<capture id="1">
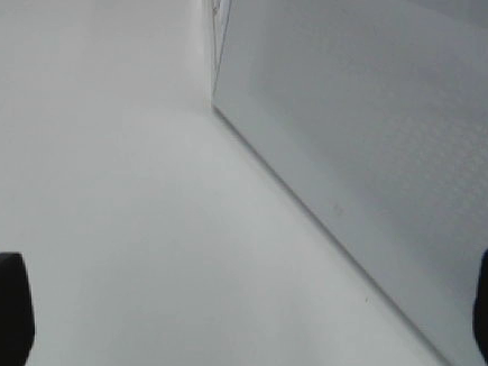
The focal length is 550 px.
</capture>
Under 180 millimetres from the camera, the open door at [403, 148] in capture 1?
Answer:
No
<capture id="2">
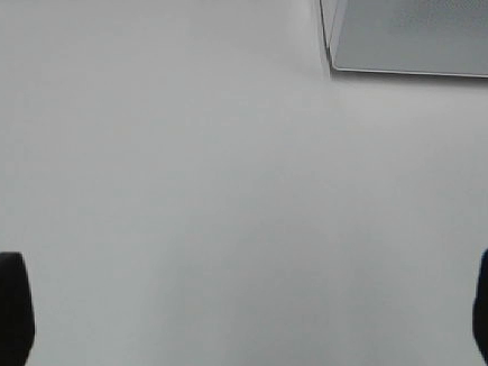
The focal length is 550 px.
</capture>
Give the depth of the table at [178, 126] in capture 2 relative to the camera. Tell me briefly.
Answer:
Close to 458 millimetres.
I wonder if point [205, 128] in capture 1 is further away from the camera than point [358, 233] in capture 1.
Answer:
Yes
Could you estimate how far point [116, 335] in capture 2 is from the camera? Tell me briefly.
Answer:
About 344 millimetres.
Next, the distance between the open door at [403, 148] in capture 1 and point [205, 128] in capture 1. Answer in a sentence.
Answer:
It comes to 224 millimetres.
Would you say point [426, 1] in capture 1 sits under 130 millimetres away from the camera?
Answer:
No
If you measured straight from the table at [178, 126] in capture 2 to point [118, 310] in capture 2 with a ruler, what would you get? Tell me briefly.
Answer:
Straight line: 165 millimetres.
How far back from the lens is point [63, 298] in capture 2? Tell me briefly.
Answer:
Estimated at 357 millimetres.
